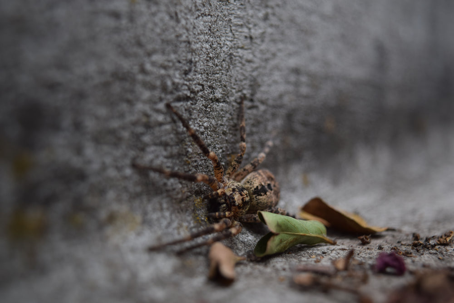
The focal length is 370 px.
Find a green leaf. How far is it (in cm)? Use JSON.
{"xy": [288, 233], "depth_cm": 9.2}
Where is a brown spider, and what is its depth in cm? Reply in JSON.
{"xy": [229, 188], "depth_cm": 10.5}
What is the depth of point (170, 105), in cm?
9.2
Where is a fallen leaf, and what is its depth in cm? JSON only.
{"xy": [338, 218], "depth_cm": 11.1}
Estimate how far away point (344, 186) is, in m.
0.156
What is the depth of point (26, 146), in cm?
7.2
